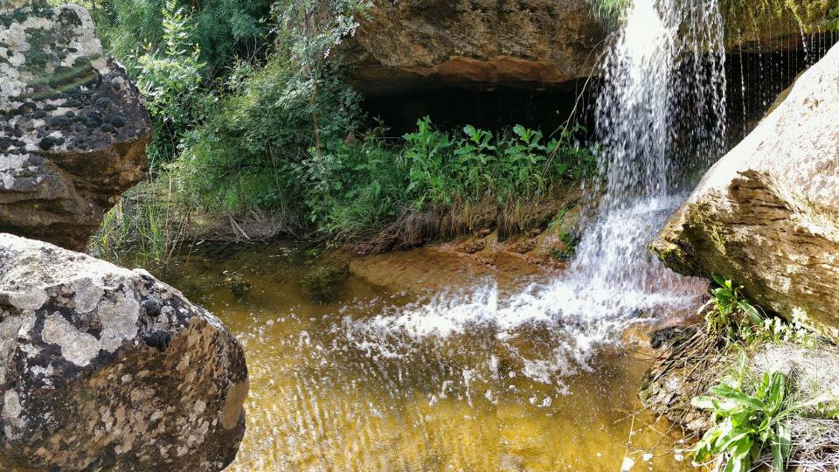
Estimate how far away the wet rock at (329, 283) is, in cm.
531.1
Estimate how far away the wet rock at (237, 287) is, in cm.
536.3
